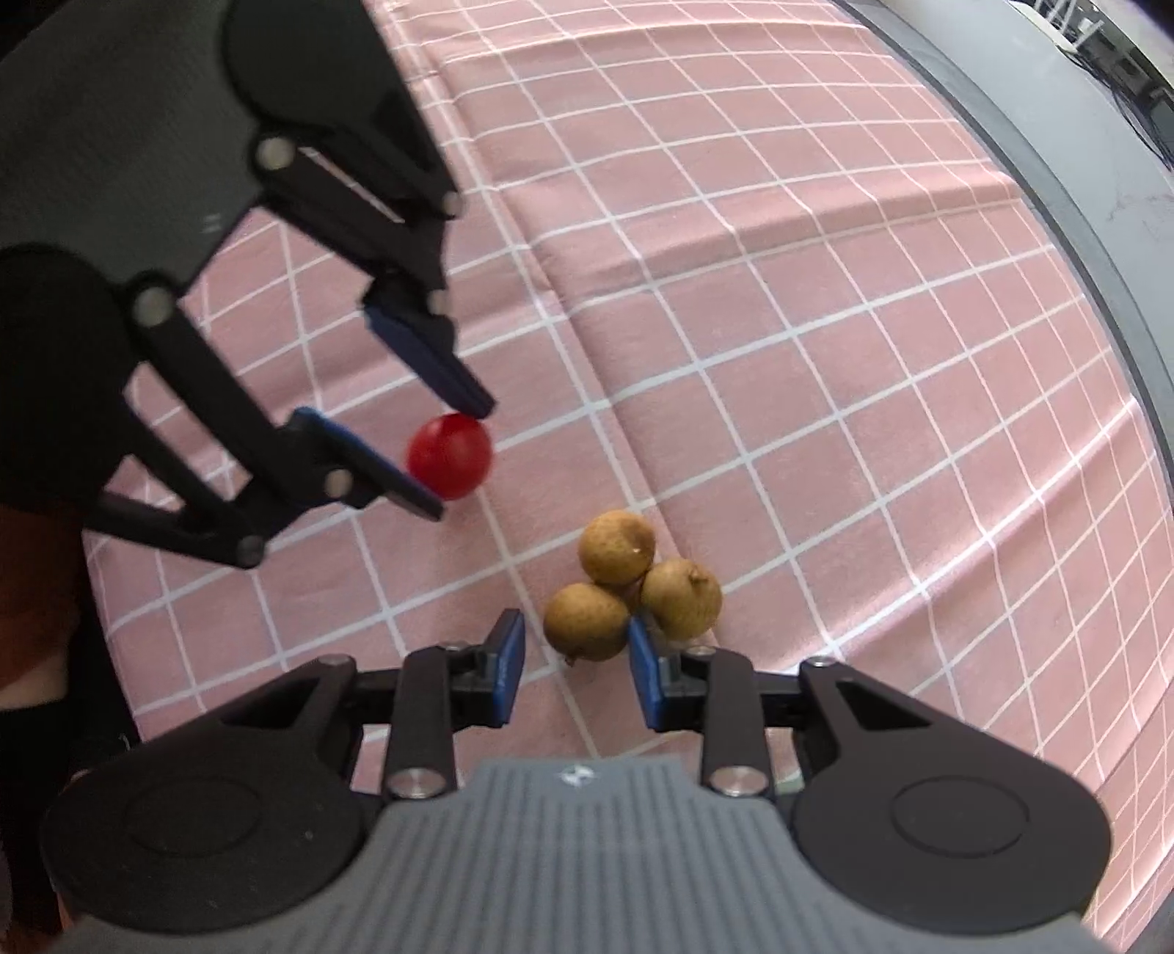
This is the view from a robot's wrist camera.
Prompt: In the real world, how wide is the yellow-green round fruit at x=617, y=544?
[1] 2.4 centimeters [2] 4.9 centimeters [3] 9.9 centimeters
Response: [1]

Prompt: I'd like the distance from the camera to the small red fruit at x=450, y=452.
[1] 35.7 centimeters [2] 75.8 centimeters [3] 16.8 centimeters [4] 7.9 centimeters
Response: [3]

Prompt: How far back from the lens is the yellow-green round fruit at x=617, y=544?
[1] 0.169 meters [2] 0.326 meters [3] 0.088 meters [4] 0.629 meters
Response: [1]

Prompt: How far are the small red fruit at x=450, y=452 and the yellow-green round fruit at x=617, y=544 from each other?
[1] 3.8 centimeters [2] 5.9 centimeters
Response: [2]

